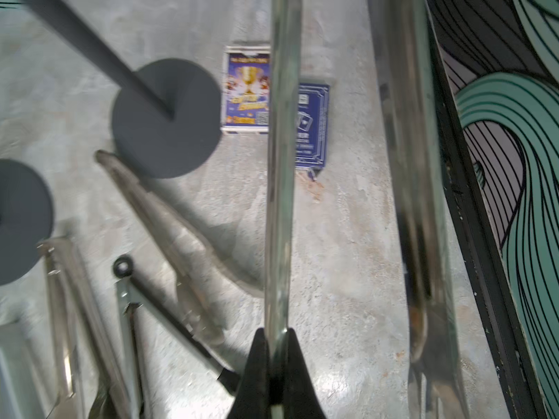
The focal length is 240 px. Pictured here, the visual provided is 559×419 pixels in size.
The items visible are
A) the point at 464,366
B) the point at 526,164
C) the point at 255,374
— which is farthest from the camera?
the point at 464,366

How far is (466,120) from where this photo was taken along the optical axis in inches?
11.69

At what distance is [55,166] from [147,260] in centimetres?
16.1

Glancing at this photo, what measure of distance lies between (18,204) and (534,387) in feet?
2.090

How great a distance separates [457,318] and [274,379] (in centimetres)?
30.5

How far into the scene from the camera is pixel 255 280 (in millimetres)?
269

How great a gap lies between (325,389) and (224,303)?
0.464 ft

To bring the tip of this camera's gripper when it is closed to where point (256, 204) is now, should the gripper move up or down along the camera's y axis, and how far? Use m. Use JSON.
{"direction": "up", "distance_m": 0.056}

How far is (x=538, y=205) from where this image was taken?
24.3 cm

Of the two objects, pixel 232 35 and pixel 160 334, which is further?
pixel 232 35

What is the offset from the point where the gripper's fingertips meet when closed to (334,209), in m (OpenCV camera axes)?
(0.066, -0.050, 0.183)

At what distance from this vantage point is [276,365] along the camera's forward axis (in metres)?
0.073

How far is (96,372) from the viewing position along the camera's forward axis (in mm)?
254

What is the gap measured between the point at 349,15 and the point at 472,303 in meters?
0.365

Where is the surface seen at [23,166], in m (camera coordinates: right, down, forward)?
(-0.316, -0.050, 0.280)

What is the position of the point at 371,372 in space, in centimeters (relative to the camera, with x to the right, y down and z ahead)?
(10.1, 16.7, 26.4)

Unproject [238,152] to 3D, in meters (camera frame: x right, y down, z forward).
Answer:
(-0.049, -0.064, 0.283)

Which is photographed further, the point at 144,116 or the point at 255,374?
the point at 144,116

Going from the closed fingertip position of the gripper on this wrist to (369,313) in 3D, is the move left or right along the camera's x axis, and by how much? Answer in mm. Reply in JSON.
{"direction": "right", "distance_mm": 102}

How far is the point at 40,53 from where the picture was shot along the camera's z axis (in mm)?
297

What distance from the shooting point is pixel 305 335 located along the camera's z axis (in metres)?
0.265

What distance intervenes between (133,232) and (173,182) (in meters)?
0.072

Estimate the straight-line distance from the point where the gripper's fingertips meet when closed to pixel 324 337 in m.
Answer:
0.196

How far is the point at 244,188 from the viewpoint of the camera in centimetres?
27.8

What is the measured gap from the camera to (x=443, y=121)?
0.318 metres

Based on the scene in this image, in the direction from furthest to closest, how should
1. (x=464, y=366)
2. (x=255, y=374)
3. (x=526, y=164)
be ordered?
(x=464, y=366) > (x=526, y=164) > (x=255, y=374)
